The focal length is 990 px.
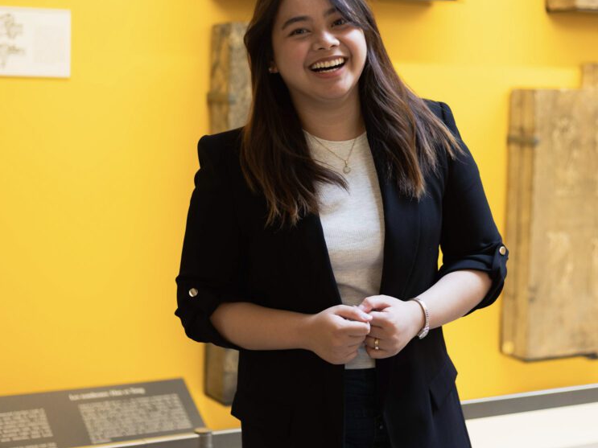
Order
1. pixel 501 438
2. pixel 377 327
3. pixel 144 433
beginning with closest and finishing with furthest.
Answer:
pixel 377 327, pixel 144 433, pixel 501 438

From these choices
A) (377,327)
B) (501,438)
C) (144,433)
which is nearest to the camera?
(377,327)

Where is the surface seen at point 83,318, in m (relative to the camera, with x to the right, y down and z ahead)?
(-0.74, 0.32, 3.42)

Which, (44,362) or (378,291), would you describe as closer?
(378,291)

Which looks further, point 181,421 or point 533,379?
point 533,379

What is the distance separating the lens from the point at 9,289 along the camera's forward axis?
3.30 m

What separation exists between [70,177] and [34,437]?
86cm

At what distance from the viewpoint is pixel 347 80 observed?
1.86 meters

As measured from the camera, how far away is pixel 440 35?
3.95 m

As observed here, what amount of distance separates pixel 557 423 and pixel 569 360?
43 cm

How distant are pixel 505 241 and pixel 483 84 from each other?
655 mm

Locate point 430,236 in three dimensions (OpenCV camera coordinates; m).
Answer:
(0.25, 0.02, 1.91)

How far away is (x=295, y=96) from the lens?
1.95 metres

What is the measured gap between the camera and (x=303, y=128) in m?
1.95

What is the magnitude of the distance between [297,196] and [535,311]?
8.02 ft

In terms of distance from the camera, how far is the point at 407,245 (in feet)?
6.06

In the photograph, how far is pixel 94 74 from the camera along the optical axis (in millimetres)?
3356

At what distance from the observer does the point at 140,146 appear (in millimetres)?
3444

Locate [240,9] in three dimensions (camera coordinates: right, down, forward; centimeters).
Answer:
(-21, -77, 356)

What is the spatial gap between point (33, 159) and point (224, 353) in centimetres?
92

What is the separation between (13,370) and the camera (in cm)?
333

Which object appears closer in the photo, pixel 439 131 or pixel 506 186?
pixel 439 131

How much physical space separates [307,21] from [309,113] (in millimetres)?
181
